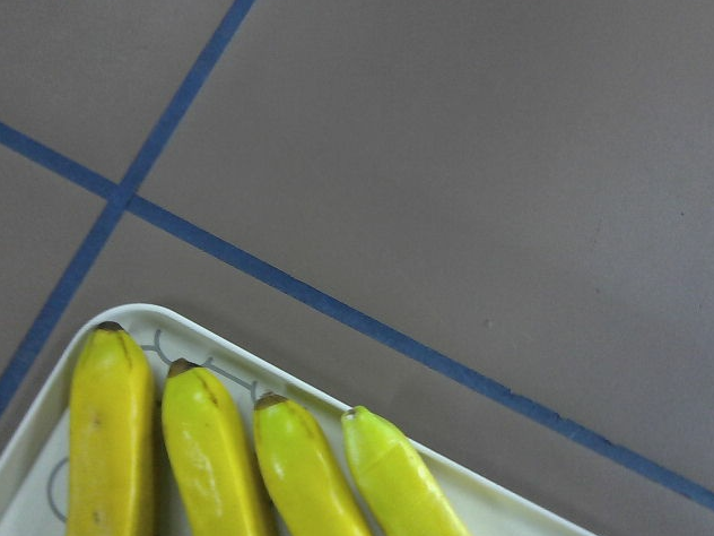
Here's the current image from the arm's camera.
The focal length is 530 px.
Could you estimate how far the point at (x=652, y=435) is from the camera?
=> Its depth is about 30 cm.
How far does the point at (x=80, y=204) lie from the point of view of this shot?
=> Maybe 27 cm.
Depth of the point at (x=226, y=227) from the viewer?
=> Depth: 28 cm.
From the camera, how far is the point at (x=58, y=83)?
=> The depth is 28 cm.
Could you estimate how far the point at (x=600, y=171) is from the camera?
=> It's 32 cm away.
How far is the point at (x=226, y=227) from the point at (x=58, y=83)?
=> roughly 12 cm
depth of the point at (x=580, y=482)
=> 29 cm from the camera.
